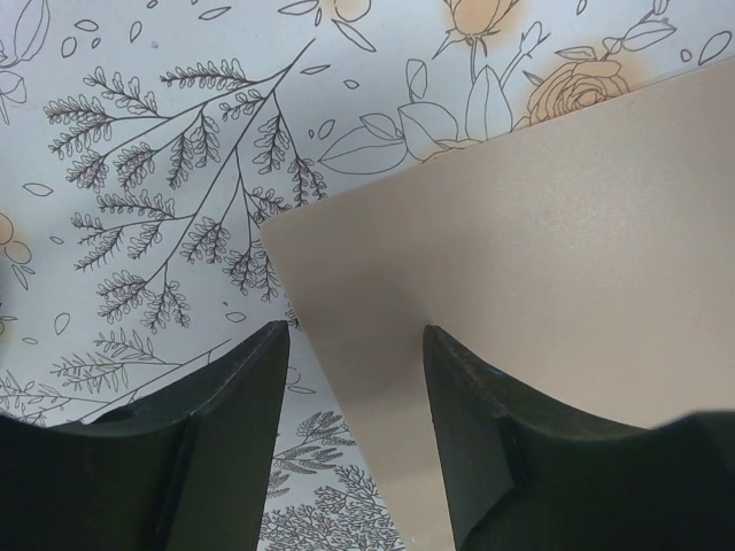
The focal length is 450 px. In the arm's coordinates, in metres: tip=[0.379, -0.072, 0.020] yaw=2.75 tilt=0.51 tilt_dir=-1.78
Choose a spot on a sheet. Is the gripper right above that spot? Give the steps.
Sheet: pixel (167, 125)
Where the gripper would land: (356, 326)
Error right in the picture ≈ -0.057 m
Error up in the picture ≈ 0.065 m
Picture right, in the arm's axes = (cos(yaw), sin(yaw)) = (cos(2.75), sin(2.75)) = (-0.924, 0.382)
Picture up, in the arm's axes = (-sin(yaw), cos(yaw)) = (-0.382, -0.924)
Move = error right × picture right + error up × picture up = -0.057 × (-0.924, 0.382) + 0.065 × (-0.382, -0.924) = (0.028, -0.082) m
New position = tip + move = (0.379, -0.072) + (0.028, -0.082) = (0.407, -0.154) m
Distance to move = √(0.028² + (-0.082)²) = 0.087 m
Lined up (within 0.02 m)? 0.087 ≥ 0.02, so no
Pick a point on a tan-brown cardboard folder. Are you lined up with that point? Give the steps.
Tan-brown cardboard folder: pixel (567, 243)
Where the gripper would land: (356, 326)
Error right in the picture ≈ 0.063 m
Error up in the picture ≈ 0.033 m
Picture right, in the arm's axes = (cos(yaw), sin(yaw)) = (cos(2.75), sin(2.75)) = (-0.924, 0.382)
Picture up, in the arm's axes = (-sin(yaw), cos(yaw)) = (-0.382, -0.924)
Move = error right × picture right + error up × picture up = 0.063 × (-0.924, 0.382) + 0.033 × (-0.382, -0.924) = (-0.071, -0.006) m
New position = tip + move = (0.379, -0.072) + (-0.071, -0.006) = (0.308, -0.078) m
Distance to move = √((-0.071)² + (-0.006)²) = 0.071 m
Lined up (within 0.02 m)? 0.071 ≥ 0.02, so no
